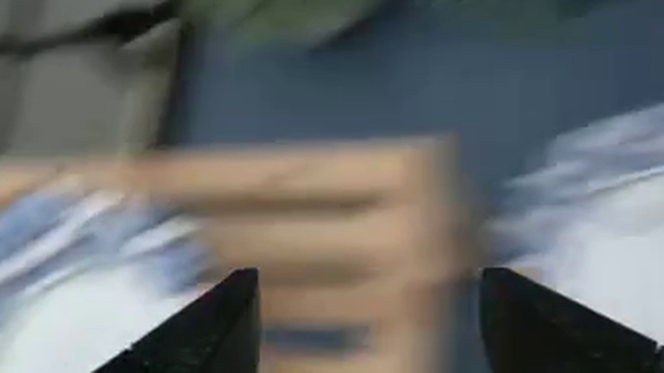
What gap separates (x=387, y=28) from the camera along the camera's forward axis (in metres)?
0.484

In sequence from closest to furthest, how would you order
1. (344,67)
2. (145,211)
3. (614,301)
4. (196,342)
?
(196,342), (145,211), (614,301), (344,67)

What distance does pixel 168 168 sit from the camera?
0.885ft

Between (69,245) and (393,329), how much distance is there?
12.2 cm

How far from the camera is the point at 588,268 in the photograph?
1.166ft

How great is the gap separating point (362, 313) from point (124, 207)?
95 millimetres

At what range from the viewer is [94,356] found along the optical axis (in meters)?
0.208

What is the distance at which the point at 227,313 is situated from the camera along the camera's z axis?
0.282 ft

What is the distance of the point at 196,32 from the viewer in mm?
566

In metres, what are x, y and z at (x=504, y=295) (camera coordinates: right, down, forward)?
(0.026, 0.016, 0.096)

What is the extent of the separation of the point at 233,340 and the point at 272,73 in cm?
44.9

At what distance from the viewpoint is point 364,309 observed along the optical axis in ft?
0.772

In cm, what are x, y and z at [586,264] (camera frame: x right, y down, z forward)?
(14.2, 4.4, 35.6)

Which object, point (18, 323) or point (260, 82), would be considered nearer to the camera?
point (18, 323)

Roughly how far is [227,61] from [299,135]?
0.109 metres

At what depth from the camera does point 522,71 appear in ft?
1.416

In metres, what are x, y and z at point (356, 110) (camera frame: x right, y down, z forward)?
(0.018, -0.057, 0.472)

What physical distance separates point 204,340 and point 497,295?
0.152ft

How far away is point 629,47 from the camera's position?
0.406 metres

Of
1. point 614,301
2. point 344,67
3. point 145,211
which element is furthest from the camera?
point 344,67

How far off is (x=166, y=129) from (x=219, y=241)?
0.300 metres

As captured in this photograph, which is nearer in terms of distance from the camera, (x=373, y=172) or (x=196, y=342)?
(x=196, y=342)
